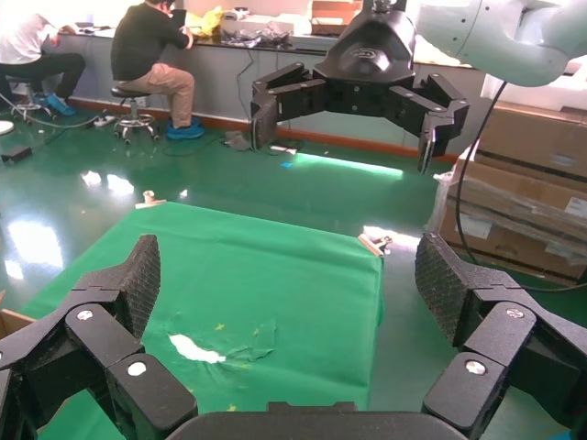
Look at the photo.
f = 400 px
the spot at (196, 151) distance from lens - 3160 mm.
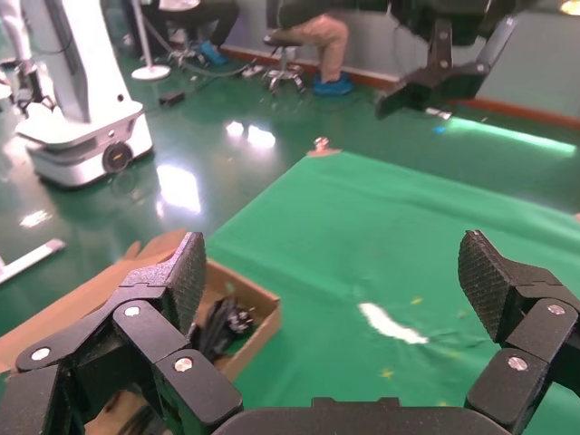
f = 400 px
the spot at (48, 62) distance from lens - 2037 mm.
